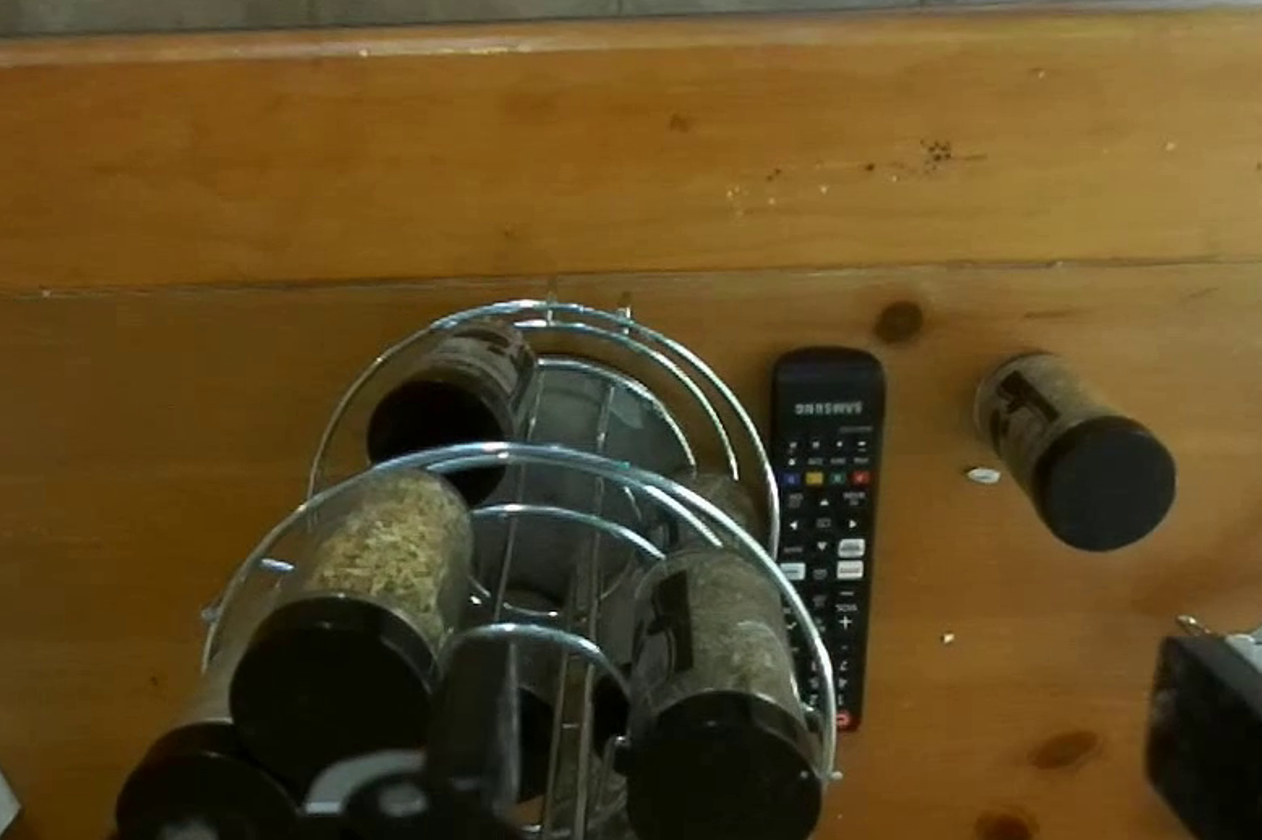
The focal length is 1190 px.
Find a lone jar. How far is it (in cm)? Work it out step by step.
Location: (1073, 452)
Endpoints: (1027, 496), (1112, 411)
Apparent size = √((1112 − 1027)² + (496 − 411)²) = 120 px
Real size ≈ 3.8 cm
Distance = focal length × real size / apparent size = 1190 × 3.8 / 120 = 37.7 cm
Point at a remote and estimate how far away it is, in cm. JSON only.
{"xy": [830, 510], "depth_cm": 46.4}
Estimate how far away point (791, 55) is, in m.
0.413
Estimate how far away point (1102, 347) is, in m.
0.456
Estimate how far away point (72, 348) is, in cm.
45.6
